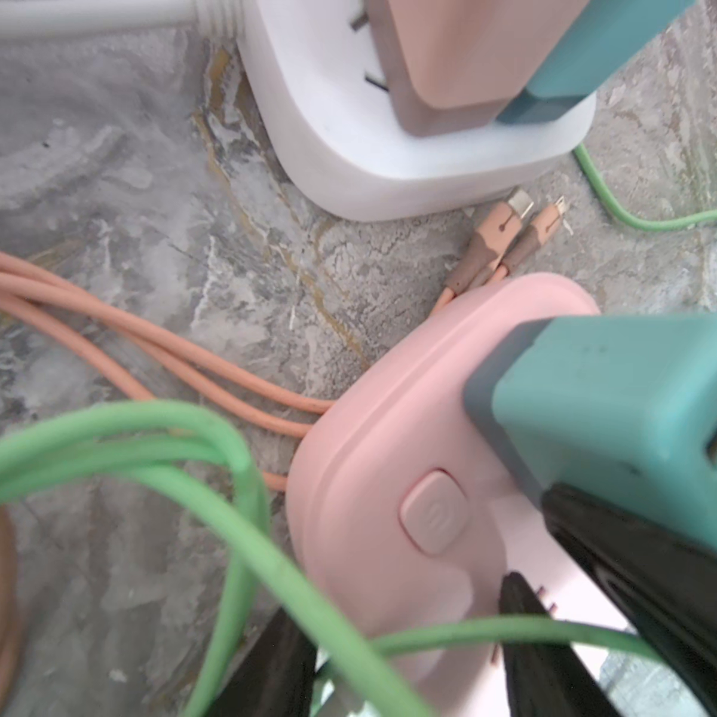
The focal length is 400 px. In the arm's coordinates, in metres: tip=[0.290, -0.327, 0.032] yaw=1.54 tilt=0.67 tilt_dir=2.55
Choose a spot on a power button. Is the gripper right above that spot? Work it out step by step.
Power button: at (436, 511)
Spot straight below the gripper: (404, 599)
Gap right in the image: about 0.003 m
Gap up in the image: about 0.021 m
Image right, in the arm's axes = (cos(yaw), sin(yaw)) = (cos(1.54), sin(1.54)) = (0.031, 1.000)
Image up, in the arm's axes = (-sin(yaw), cos(yaw)) = (-1.000, 0.031)
Move = gap right * image right + gap up * image up = 0.003 * (0.031, 1.000) + 0.021 * (-1.000, 0.031) = (-0.021, 0.004) m
New position = tip + move = (0.290, -0.327) + (-0.021, 0.004) = (0.269, -0.323) m
Length of the move = sqrt((-0.021)^2 + 0.004^2) = 0.021 m
Lined up (within 0.02 m)? 0.021 >= 0.02, so no
